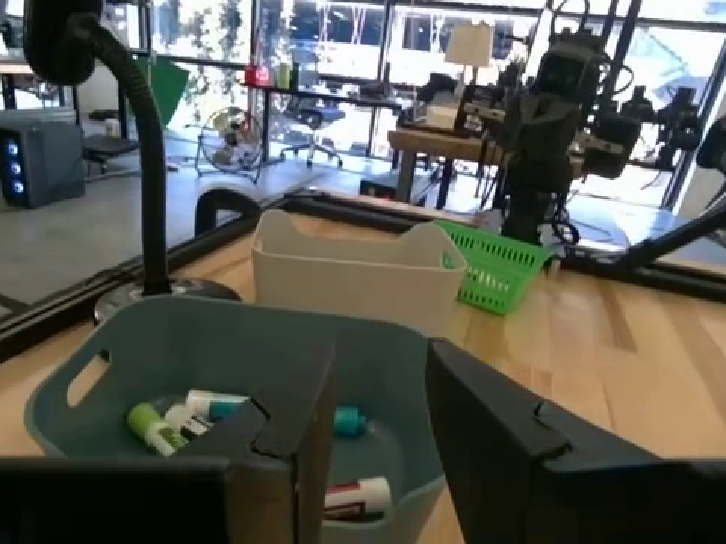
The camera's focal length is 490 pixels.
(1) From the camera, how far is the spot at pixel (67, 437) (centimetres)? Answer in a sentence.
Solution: Seen from the camera, the spot at pixel (67, 437) lies at a depth of 24.7 centimetres.
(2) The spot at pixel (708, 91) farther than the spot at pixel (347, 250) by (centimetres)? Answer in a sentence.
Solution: The distance from the camera to the spot at pixel (708, 91) minus the distance to the spot at pixel (347, 250) comes out to 300.8 centimetres.
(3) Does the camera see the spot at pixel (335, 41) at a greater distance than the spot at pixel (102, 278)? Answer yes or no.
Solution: Yes.
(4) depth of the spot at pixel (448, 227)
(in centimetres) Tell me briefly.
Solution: The spot at pixel (448, 227) sits 66.9 centimetres from the camera.
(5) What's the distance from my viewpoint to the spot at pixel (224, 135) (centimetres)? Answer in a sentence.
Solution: In this image, the depth of the spot at pixel (224, 135) is roughly 451.9 centimetres.
